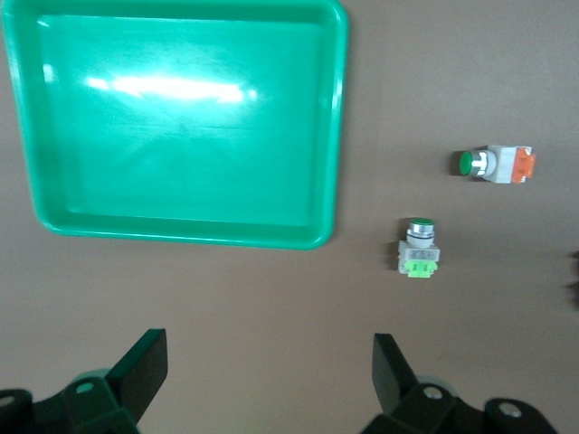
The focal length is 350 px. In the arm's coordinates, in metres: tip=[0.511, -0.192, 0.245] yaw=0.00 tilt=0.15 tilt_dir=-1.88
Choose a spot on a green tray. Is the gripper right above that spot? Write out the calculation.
Green tray: pixel (179, 119)
Spot straight below the gripper: (292, 226)
Error right in the picture ~ -0.122 m
Error up in the picture ~ 0.120 m
Picture right, in the arm's axes = (cos(yaw), sin(yaw)) = (cos(0.00), sin(0.00)) = (1.000, 0.000)
Picture up, in the arm's axes = (-sin(yaw), cos(yaw)) = (0.000, 1.000)
Move = error right * picture right + error up * picture up = -0.122 * (1.000, 0.000) + 0.120 * (0.000, 1.000) = (-0.122, 0.120) m
Target = tip + move = (0.511, -0.192) + (-0.122, 0.120) = (0.389, -0.072) m
Distance to move = sqrt((-0.122)**2 + 0.120**2) = 0.171 m
Lined up (within 0.02 m)? 0.171 >= 0.02, so no
